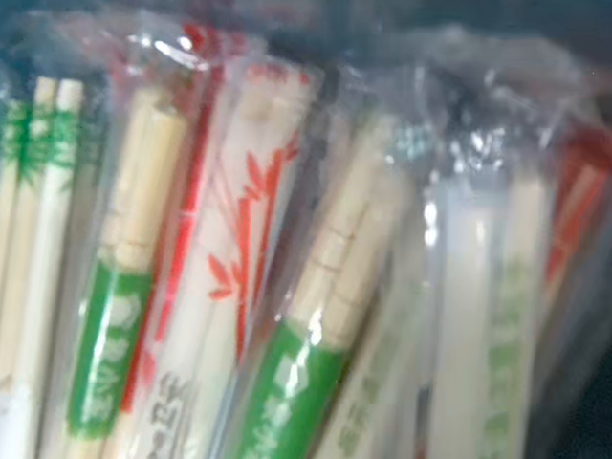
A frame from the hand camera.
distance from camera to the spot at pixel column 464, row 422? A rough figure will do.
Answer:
84 mm.
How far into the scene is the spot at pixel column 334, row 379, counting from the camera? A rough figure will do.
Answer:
104 mm.
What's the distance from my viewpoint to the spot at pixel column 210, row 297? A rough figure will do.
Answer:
109 mm.
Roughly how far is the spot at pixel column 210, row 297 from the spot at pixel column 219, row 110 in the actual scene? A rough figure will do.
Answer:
28 mm.
